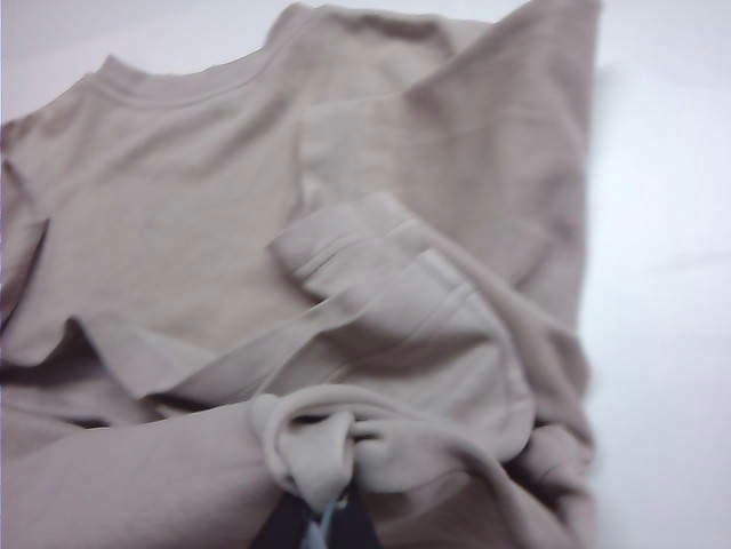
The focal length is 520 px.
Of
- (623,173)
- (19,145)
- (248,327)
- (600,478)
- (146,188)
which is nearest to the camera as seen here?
(600,478)

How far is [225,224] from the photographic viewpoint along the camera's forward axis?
1.004ft

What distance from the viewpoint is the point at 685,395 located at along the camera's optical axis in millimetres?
187

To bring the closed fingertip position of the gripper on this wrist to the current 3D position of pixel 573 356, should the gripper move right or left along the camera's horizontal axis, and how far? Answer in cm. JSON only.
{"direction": "right", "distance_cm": 8.7}

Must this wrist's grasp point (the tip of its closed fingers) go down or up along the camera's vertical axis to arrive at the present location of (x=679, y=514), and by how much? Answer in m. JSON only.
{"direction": "down", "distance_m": 0.045}

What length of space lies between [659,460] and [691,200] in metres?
0.100

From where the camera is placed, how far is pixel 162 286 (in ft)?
1.013

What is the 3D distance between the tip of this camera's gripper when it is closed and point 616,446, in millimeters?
139

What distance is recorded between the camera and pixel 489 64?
21.8 centimetres

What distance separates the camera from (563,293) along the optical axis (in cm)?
21.3

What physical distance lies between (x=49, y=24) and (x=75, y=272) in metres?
0.287

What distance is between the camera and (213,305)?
29.0 centimetres

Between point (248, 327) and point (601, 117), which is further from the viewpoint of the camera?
point (248, 327)

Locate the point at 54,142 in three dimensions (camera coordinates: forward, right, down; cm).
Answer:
(40.5, -24.7, -10.1)

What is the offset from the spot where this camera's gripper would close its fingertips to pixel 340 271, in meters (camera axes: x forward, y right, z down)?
(0.141, -0.005, -0.038)

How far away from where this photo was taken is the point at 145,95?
0.375m

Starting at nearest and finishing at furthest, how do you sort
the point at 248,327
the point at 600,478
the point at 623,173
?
the point at 600,478, the point at 623,173, the point at 248,327

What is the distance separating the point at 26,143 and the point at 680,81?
0.456 meters

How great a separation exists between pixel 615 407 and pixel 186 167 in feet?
0.907

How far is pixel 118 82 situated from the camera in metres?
0.382

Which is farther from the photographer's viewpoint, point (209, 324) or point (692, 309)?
point (209, 324)

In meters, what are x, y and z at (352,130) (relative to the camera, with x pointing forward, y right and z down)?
(0.281, -0.011, -0.077)

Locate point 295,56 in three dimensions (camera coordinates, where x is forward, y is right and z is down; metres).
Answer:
(0.311, -0.046, -0.129)

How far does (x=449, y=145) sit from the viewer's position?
0.803ft

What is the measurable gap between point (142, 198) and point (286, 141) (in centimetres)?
11.0

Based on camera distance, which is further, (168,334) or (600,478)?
(168,334)

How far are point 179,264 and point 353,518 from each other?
0.847 feet
